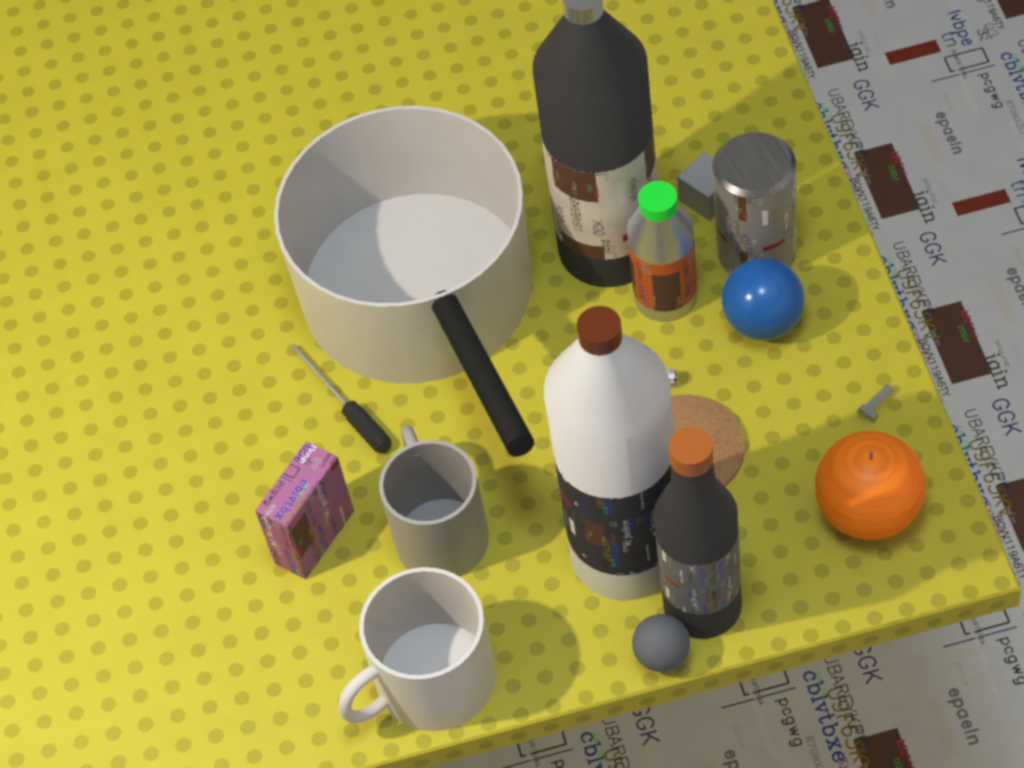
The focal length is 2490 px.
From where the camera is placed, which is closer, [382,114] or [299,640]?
[299,640]

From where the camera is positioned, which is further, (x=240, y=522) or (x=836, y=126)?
(x=836, y=126)

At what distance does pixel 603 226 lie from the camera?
1.995 m

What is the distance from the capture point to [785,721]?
2665 mm

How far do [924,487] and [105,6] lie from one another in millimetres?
906

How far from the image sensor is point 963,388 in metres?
2.870

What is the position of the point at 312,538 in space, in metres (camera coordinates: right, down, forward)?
(-0.154, 0.119, 1.923)

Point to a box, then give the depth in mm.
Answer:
(305, 510), 1890 mm

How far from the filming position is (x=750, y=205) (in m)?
1.964

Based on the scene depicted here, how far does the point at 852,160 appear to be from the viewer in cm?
306.4

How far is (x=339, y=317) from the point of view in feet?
6.473

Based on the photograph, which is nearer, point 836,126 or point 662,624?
point 662,624

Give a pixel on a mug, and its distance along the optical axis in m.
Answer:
[423, 642], 1.899 m

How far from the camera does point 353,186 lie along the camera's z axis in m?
2.103

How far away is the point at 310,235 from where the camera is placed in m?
2.089

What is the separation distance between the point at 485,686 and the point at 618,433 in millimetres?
257

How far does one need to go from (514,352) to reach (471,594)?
284 mm

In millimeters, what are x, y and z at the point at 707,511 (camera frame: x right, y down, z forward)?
(137, 89, 1747)

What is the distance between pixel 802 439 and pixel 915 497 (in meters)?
0.131
